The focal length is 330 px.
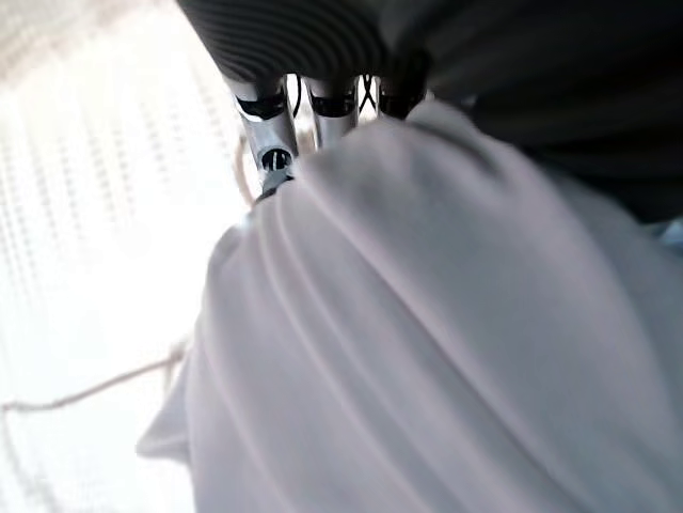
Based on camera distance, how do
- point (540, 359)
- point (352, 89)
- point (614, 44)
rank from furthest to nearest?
point (352, 89) → point (540, 359) → point (614, 44)

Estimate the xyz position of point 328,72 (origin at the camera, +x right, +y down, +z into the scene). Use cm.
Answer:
(-0.5, -4.9, 8.0)

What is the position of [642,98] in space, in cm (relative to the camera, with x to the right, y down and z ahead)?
(4.5, -2.7, 5.0)

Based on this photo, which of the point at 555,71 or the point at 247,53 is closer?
the point at 555,71

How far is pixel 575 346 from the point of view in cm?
6.8

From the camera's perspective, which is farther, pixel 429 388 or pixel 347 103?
pixel 347 103

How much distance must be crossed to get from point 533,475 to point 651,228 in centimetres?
5.9

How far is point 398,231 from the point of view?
0.243 feet

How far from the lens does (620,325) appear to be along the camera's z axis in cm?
6.7

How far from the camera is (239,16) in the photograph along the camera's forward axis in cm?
6.1

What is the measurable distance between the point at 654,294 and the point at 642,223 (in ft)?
0.06

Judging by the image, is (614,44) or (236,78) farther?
(236,78)

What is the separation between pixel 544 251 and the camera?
0.242ft

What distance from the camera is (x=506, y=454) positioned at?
0.07 m

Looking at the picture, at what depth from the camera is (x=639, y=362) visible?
0.06m

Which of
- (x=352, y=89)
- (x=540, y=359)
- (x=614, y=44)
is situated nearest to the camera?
(x=614, y=44)

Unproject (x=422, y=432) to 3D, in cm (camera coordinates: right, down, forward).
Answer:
(1.6, 3.3, 7.1)

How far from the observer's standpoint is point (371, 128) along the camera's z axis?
81 millimetres

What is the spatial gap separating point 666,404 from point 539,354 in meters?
0.02

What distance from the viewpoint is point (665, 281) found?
0.222 feet

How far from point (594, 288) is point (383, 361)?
0.05m

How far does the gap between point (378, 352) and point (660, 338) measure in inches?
2.17
